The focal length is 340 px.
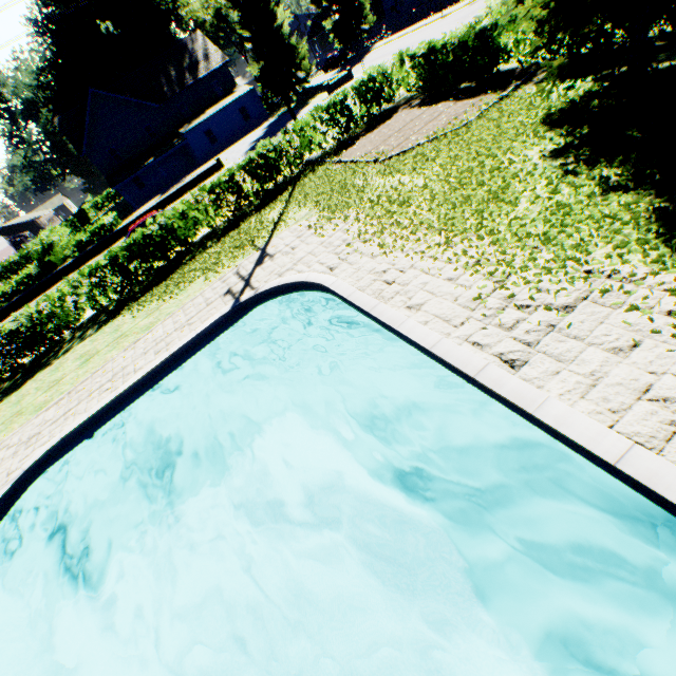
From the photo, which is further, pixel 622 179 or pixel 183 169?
pixel 183 169

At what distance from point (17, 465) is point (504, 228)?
12715 mm

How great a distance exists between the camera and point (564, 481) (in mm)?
4453

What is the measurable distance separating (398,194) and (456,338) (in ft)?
19.2

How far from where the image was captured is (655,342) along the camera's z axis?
3770mm

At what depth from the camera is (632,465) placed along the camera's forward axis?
3.10m

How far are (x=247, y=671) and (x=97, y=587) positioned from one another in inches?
215

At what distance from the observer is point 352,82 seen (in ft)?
96.3

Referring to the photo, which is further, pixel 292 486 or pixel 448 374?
pixel 292 486

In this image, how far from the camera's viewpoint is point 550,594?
4.65m

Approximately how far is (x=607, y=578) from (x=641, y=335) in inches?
130

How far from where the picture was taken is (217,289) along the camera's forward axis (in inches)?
423

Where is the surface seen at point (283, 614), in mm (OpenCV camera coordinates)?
(-979, 4973, 6086)

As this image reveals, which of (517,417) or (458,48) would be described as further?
(458,48)

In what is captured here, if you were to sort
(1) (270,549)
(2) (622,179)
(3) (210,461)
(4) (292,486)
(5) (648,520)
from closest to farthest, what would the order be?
(5) (648,520) → (2) (622,179) → (1) (270,549) → (4) (292,486) → (3) (210,461)

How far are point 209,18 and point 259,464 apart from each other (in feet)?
190

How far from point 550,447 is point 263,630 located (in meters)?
5.87

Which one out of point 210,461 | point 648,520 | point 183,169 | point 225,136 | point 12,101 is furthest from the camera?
point 12,101

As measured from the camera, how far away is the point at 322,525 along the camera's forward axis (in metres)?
6.92

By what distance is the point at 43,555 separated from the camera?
8.36 m

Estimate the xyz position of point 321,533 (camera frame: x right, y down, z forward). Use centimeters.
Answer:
(-33, 394, 680)

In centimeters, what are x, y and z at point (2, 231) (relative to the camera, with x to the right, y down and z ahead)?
(-7181, -2273, 7238)

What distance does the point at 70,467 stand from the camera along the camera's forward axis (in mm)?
8875
